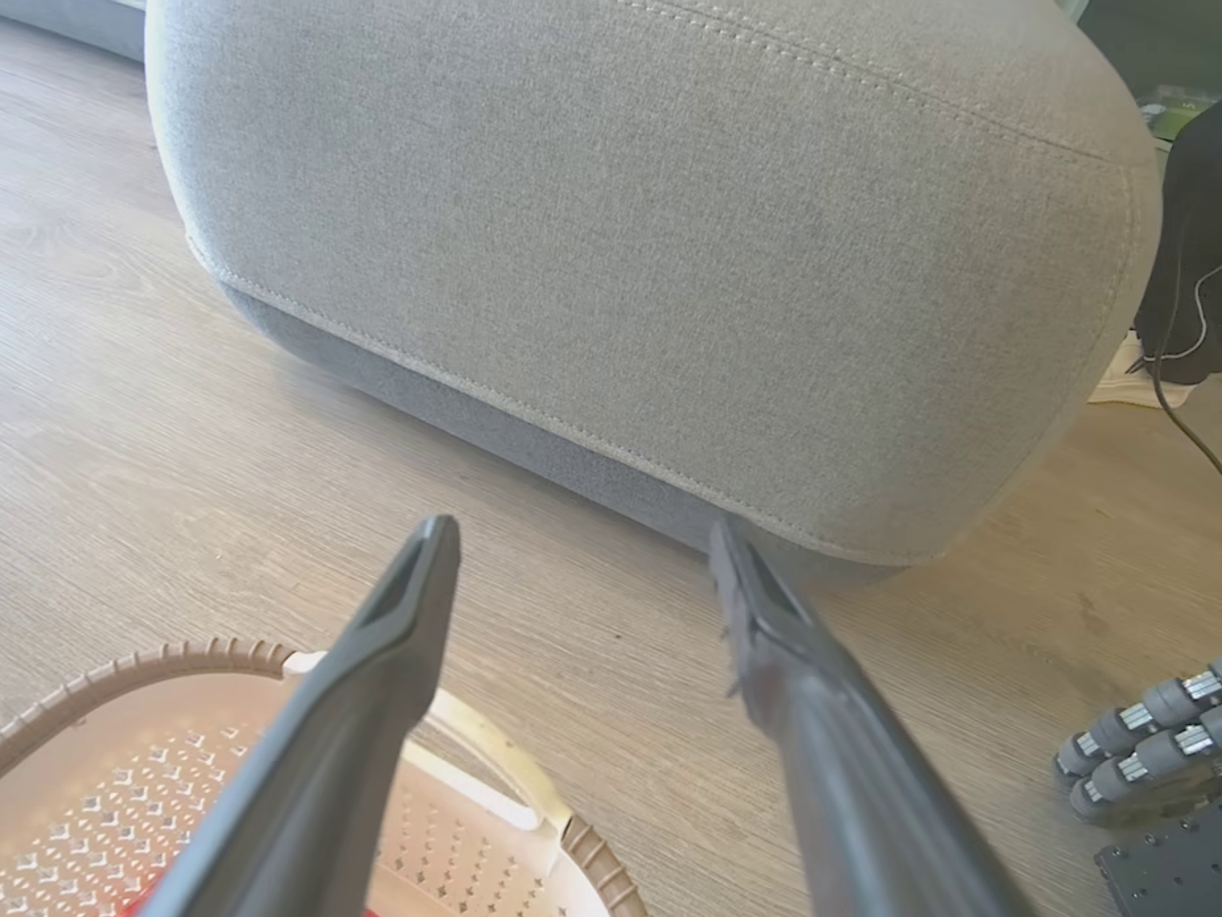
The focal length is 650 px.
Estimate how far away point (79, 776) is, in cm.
22.5
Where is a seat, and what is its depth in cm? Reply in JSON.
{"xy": [662, 238], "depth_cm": 30.6}
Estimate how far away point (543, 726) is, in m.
0.391
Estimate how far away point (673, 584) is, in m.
0.484
